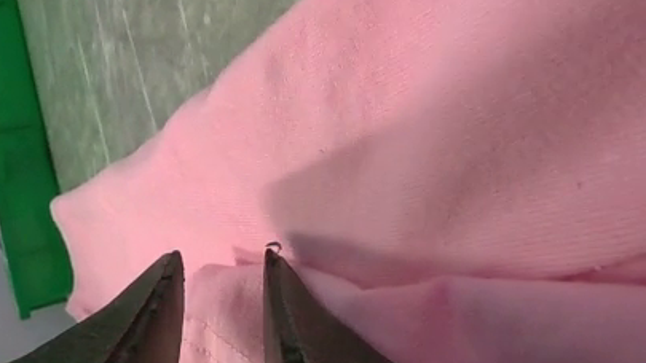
**Question:** Where's the pink cloth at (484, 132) relative to the claw, left or right? Tell me briefly.
**Answer:** Right, that's it.

